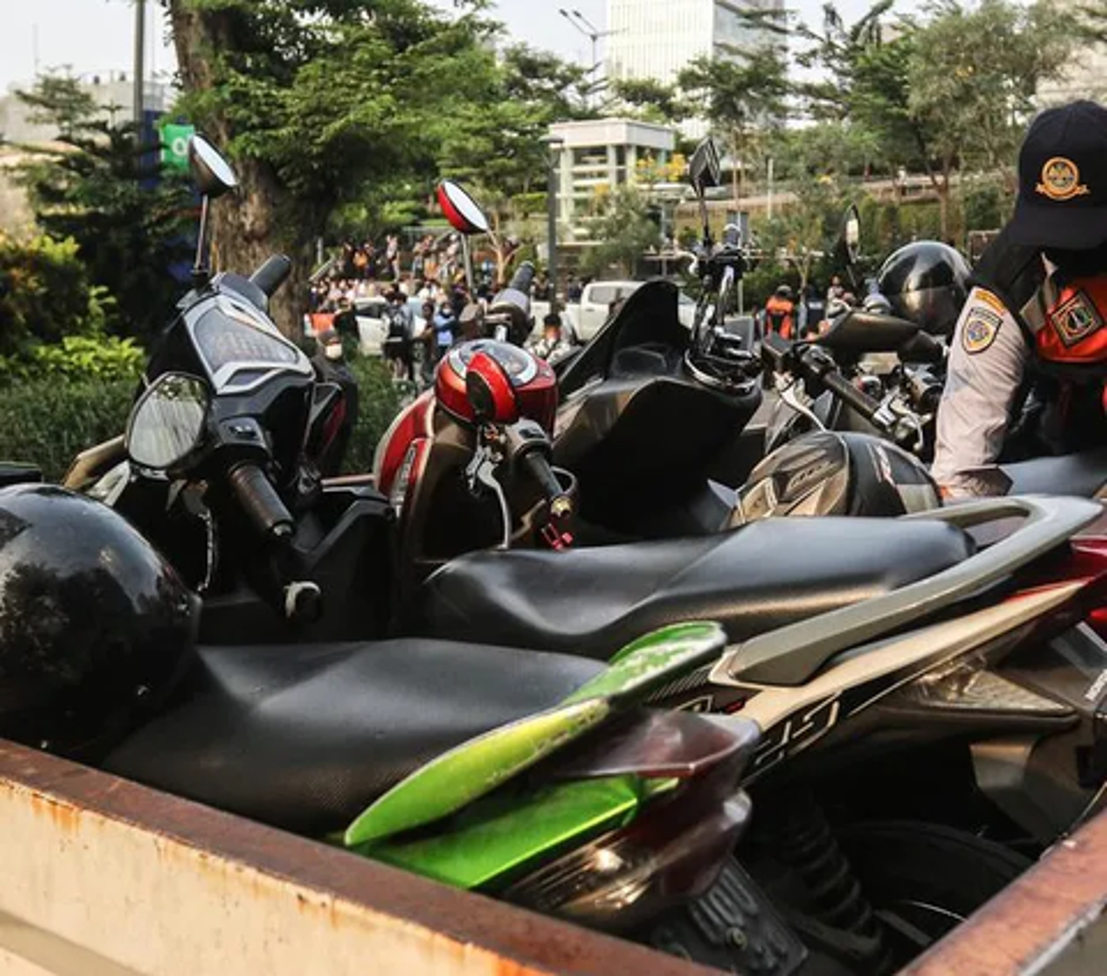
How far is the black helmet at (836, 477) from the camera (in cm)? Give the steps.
Opposite edges: (737, 490), (934, 481)
Actual size ≈ 36.5 cm
Size in pixels = √((934 − 737)² + (490 − 481)²) = 197 px
Focal length ≈ 1440 px
Depth = focal length × actual size / size in pixels = 1440 × 36.5 / 197 = 266.8 cm
